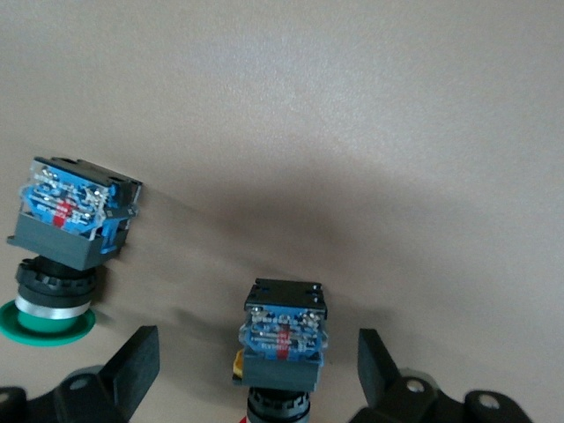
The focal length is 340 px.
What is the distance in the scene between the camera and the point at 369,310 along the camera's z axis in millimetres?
165

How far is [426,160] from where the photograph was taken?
150 mm

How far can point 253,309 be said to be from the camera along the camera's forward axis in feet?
0.46

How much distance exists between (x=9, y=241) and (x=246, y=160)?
0.10m

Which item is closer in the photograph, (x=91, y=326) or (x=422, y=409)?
(x=422, y=409)

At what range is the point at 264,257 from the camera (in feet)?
0.54

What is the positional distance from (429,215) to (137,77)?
14.6 centimetres

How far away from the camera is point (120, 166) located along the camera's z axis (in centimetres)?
16.0

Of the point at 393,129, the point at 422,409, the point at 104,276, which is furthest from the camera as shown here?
the point at 104,276

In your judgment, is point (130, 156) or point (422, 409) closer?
point (422, 409)

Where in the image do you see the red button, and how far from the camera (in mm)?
(282, 348), 142 mm

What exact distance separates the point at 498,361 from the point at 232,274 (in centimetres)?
13.7

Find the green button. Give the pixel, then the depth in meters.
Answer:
(65, 242), 0.138 meters

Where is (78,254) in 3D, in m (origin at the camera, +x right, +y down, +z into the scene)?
(-0.084, 0.017, 0.139)

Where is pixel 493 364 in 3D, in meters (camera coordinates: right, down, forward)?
(0.102, 0.074, 0.165)

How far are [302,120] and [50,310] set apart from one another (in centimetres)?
13.6

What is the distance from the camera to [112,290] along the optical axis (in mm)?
173

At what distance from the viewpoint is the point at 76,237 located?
0.453 feet

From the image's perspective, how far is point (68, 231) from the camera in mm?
138
